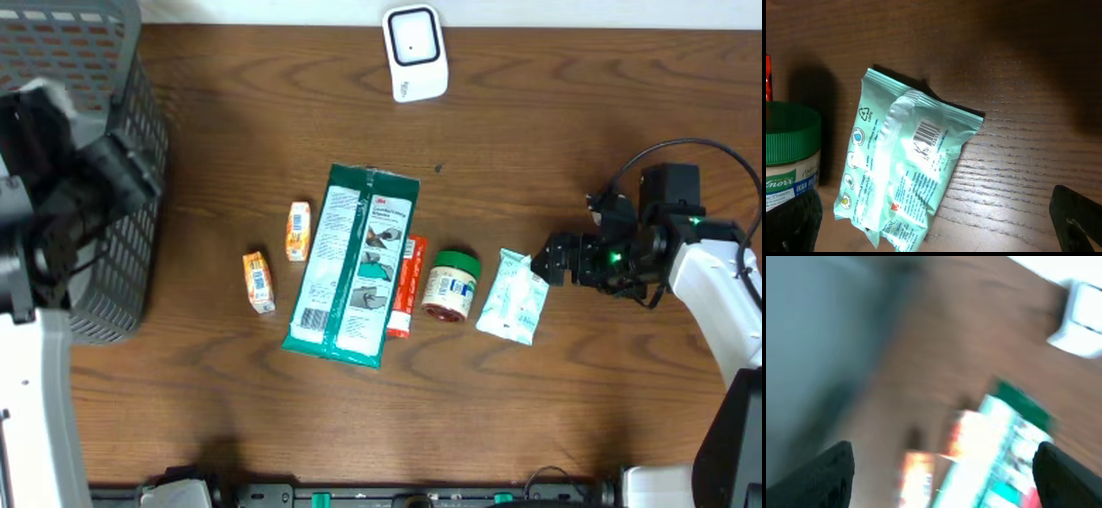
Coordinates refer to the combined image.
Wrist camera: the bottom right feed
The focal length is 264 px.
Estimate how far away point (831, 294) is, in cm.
38.1
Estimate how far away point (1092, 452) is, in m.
0.513
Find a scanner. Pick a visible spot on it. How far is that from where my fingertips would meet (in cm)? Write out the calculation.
Where the fingertips would meet: at (938, 456), depth ≈ 9.5 cm
Scanner: at (1085, 318), depth ≈ 49.2 cm
Forward = object depth - fingertip depth = 49.2 - 9.5 = 39.7 cm
Right of the fingertips ≈ 27.2 cm
Down from the fingertips ≈ -11.8 cm
Distance = √(forward² + right² + down²) = √(39.7² + 27.2² + (-11.8)²) = 49.5 cm
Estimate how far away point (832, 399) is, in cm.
37.1
